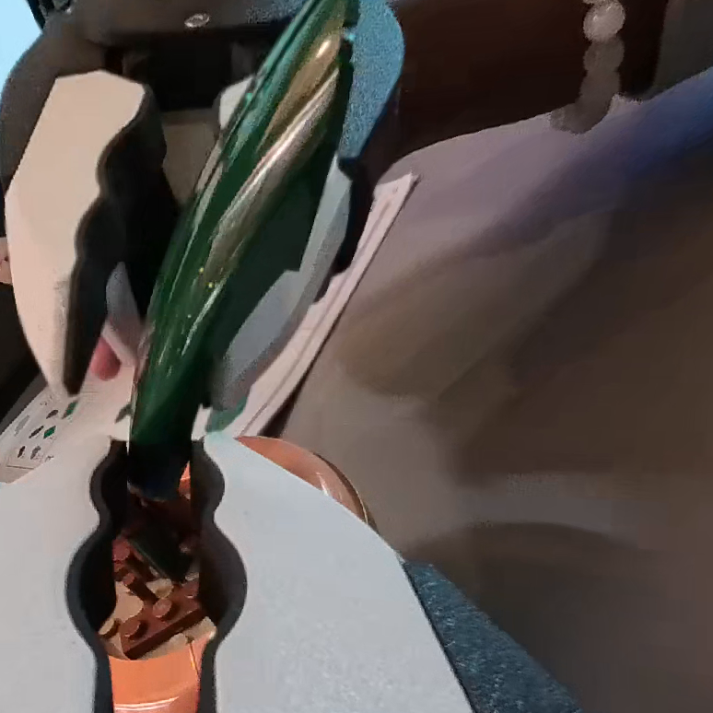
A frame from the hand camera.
Measure the glossy dark-green plastic leaf @ (237, 222) to the surface at (79, 298), straight line. Tell me briefly.
Answer: That's roughly 42 mm.
So which is further, the glossy dark-green plastic leaf @ (237, 222) or the surface at (158, 566)? Tell me briefly.
Answer: The surface at (158, 566).
What's the z-distance of the surface at (688, 293) from the camera? Tell me briefly.
Answer: The depth is 259 mm.
Report the depth value at the surface at (581, 172). Tell me briefly.
Answer: 328 mm or so.
Give the depth of the surface at (79, 298) relative to the camera. Tell me briefly.
Answer: Looks like 139 mm.
Now find how far the surface at (688, 293) is from the surface at (158, 566). Tell me briefly.
Answer: Just about 184 mm.
